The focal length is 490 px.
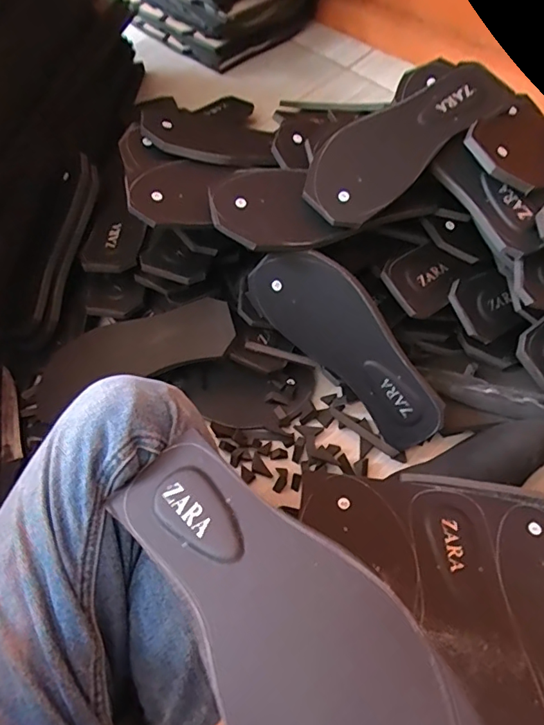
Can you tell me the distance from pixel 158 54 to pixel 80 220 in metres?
0.520

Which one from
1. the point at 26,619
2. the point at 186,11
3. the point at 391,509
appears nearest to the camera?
the point at 26,619

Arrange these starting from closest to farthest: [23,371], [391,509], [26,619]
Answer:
[26,619], [391,509], [23,371]

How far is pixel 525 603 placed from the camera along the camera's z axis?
15.33 inches

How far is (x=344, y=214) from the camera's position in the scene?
1.649ft

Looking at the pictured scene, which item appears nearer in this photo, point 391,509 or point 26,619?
point 26,619

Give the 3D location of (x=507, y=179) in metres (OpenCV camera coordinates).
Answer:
(0.237, -0.185, 0.490)

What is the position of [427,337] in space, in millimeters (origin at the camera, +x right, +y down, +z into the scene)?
(185, -30, 577)

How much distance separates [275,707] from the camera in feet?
0.745

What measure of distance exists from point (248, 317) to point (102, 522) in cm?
28.6

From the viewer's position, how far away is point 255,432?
56.5 centimetres

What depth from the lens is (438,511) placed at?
438 millimetres

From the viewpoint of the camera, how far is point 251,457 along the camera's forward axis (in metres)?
0.556

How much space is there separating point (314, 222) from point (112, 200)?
0.314m

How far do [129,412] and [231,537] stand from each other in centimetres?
11.7

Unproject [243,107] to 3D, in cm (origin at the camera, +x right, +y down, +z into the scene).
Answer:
(-4.8, -42.5, 80.8)

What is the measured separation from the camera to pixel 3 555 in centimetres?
34.1

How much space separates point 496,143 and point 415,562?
0.420m

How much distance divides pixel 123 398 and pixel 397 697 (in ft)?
0.808

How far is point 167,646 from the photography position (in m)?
0.341

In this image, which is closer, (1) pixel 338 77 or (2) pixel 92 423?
(2) pixel 92 423

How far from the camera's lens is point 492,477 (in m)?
0.466

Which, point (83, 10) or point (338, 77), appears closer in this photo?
point (83, 10)
